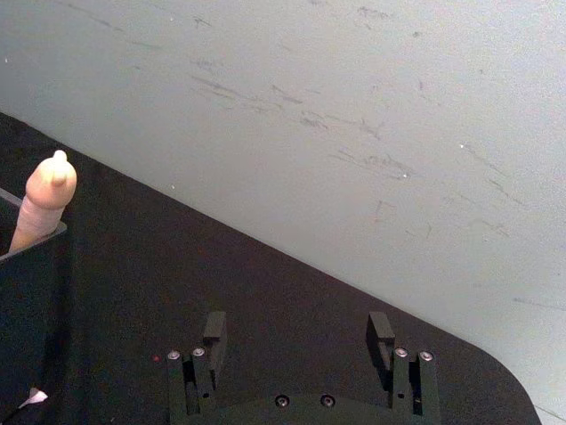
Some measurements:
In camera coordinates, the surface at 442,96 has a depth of 0.347 metres.
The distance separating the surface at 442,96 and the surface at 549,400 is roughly 0.393 metres.
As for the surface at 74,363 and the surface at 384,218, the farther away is the surface at 384,218.
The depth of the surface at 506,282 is 0.395 metres.
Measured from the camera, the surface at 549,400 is 0.429 metres away.
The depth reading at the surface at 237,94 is 0.407 metres.
